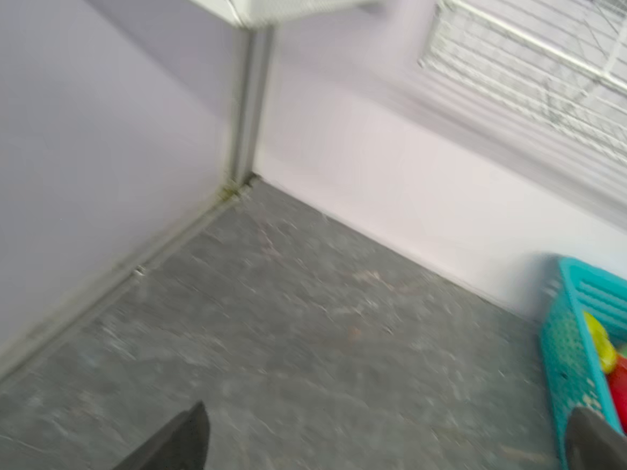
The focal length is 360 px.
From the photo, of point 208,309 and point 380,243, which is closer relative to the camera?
point 208,309

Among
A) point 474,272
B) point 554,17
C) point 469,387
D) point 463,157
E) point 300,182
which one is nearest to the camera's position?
point 554,17

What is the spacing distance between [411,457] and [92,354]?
0.29 meters

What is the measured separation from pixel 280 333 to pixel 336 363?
2.57 inches

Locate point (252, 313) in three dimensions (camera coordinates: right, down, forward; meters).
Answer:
(-0.060, 0.077, 0.403)

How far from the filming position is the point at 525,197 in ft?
1.42

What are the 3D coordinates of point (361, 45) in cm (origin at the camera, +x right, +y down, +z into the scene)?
(6.1, -21.5, 43.2)

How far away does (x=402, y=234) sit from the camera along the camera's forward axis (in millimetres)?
530

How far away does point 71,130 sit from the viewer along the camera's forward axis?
0.31m

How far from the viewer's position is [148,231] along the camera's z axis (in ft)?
1.39

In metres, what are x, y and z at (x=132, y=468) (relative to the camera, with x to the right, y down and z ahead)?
(-0.033, 0.042, 0.077)

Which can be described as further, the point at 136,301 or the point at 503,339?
the point at 503,339

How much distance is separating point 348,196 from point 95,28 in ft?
1.11

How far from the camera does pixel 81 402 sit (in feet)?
1.04

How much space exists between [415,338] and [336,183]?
0.779 feet

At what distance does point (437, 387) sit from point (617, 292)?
0.913ft

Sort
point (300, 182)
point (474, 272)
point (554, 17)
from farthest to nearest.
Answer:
point (300, 182) > point (474, 272) > point (554, 17)

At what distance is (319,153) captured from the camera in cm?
52.7

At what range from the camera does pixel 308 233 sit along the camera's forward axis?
0.51m

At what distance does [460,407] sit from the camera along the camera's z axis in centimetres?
37.1

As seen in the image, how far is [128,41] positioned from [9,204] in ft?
0.47

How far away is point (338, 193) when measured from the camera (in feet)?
1.79

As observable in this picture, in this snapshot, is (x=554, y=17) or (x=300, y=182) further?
(x=300, y=182)
